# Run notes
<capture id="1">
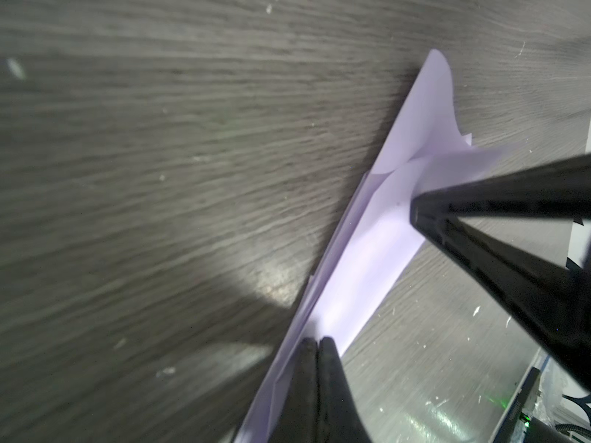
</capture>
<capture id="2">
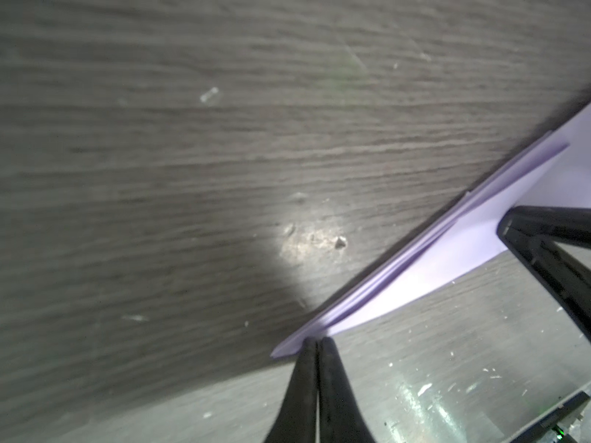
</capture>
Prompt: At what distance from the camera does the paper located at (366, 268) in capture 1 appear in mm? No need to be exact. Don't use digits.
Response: One hundred seven millimetres.

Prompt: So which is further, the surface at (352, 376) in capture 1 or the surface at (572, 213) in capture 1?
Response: The surface at (352, 376) in capture 1.

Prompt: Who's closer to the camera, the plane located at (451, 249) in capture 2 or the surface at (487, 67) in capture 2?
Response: The surface at (487, 67) in capture 2.

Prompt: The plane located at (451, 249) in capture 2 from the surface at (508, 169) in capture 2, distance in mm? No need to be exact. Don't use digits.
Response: Thirty-seven millimetres.

